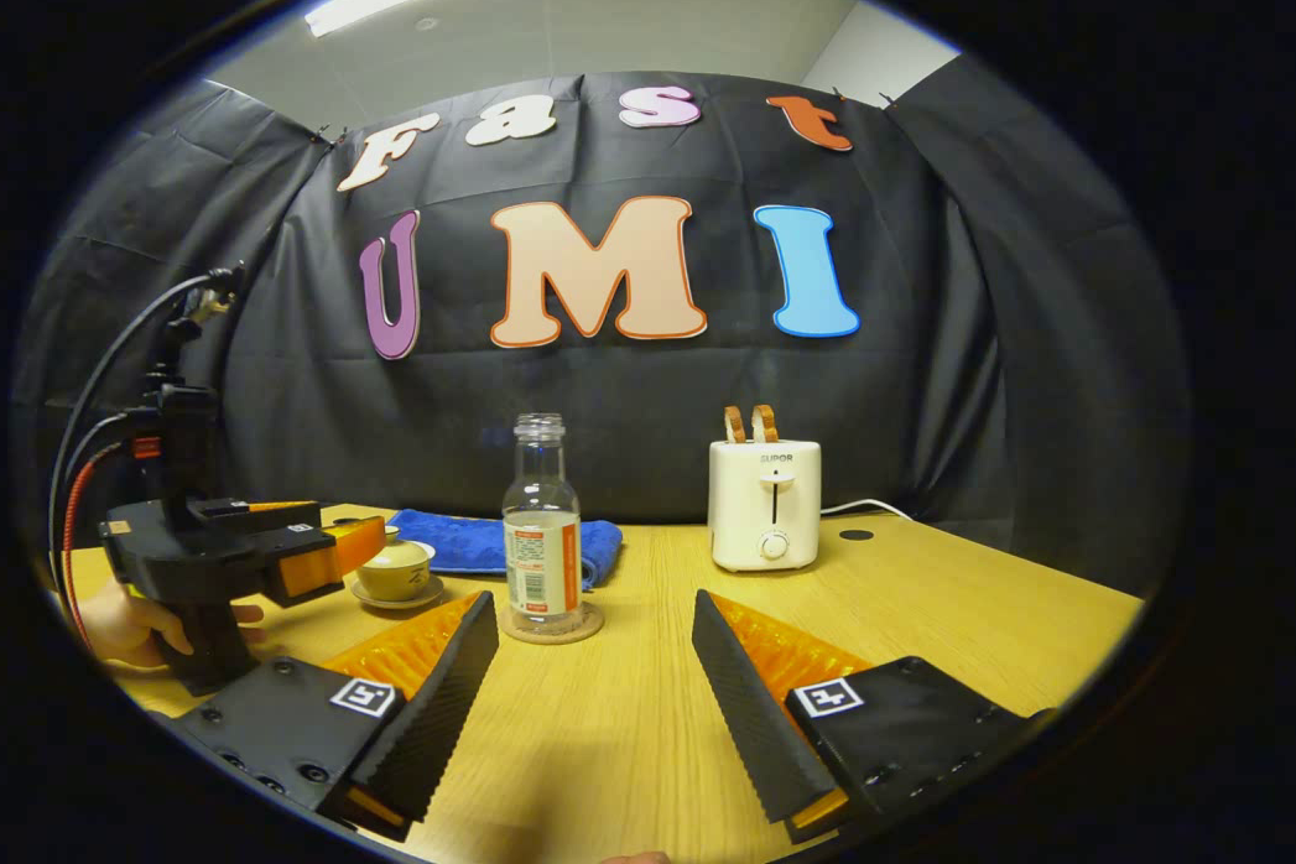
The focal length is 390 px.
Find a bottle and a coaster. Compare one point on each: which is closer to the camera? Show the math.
Bottle: at (537, 500), depth ~ 29.8 cm
Coaster: at (593, 618), depth ~ 32.9 cm
Comparison: 29.8 < 32.9
Closer to the camera: bottle
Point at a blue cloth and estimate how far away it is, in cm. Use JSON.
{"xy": [467, 537], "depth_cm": 47.9}
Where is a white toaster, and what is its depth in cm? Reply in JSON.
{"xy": [764, 496], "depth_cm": 40.8}
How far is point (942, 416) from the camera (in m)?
0.548
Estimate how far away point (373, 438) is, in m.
0.697
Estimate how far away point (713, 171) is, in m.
0.613
